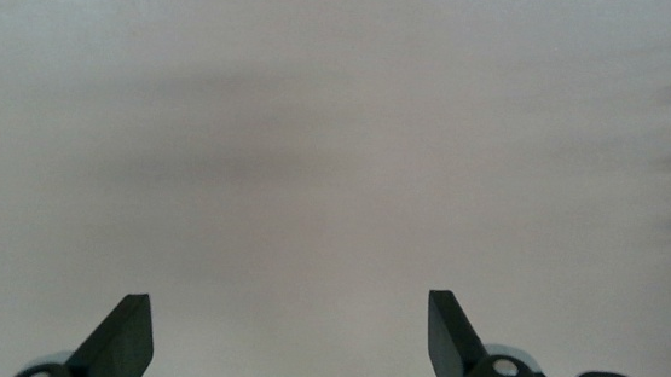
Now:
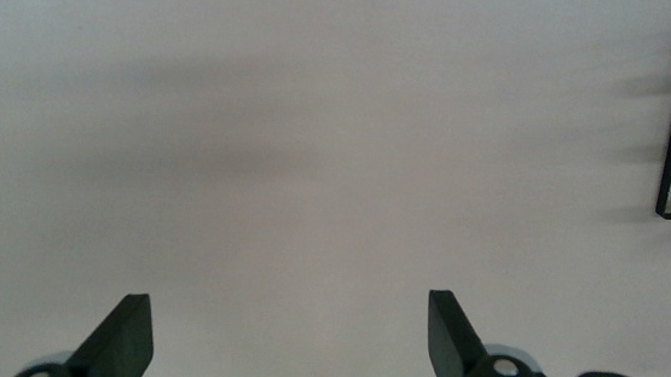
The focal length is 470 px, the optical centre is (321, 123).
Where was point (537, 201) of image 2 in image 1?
[577, 207]
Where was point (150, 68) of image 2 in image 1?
[198, 71]
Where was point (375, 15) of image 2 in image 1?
[416, 21]
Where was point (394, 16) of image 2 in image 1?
[435, 22]
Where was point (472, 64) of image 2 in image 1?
[512, 70]
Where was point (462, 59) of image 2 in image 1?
[502, 65]
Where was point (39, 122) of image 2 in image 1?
[94, 122]
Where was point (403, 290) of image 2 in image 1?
hidden
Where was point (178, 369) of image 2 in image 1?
[217, 362]
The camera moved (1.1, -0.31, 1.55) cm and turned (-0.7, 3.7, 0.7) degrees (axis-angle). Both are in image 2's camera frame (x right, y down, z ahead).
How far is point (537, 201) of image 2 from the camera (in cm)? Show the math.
In image 1: (577, 207)
Lens distortion: small
Corrected for the turn = (577, 207) rotated by (0.7, -3.7, -0.7) degrees = (539, 196)
Shift in y = 196 - 201 = -5 px, too small to triangulate
Estimated depth ≈ 54.0 cm
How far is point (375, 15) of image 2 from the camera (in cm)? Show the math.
In image 1: (416, 21)
Lens distortion: small
Corrected for the turn = (416, 21) rotated by (0.7, -3.7, -0.7) degrees = (384, 15)
Shift in x = 384 - 375 = 9 px, too small to triangulate
Estimated depth ≈ 48.9 cm
